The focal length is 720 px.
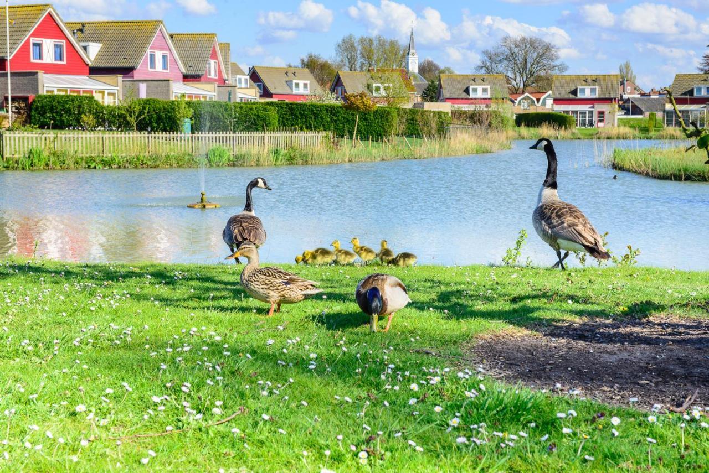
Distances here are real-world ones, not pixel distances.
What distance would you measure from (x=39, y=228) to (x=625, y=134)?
6375 centimetres

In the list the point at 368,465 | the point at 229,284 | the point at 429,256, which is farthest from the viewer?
the point at 429,256

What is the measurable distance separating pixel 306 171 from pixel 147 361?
95.5ft

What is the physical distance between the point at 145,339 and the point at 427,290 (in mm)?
4393

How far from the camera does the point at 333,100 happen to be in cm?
6300

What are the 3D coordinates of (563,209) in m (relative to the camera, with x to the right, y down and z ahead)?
(3.50, -0.45, 12.08)

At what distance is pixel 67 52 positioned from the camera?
59.2 meters

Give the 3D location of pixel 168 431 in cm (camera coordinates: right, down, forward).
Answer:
(-120, 126, 466)

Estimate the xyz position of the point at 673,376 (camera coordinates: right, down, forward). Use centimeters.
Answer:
(269, 118, 607)

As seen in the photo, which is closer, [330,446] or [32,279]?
[330,446]

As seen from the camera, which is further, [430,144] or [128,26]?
[128,26]

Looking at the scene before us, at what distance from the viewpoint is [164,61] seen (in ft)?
225

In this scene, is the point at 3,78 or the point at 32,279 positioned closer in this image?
the point at 32,279

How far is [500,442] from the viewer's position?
14.9 ft

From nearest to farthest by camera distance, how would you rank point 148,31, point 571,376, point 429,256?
point 571,376 < point 429,256 < point 148,31

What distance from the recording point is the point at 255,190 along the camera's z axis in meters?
28.3

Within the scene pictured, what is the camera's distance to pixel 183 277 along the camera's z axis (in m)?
10.8

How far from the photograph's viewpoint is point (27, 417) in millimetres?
4758

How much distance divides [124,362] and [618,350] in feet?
14.8

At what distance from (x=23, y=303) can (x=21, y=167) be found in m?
27.6

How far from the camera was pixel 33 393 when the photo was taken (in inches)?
203

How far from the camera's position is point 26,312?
313 inches

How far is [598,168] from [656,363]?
3612 centimetres
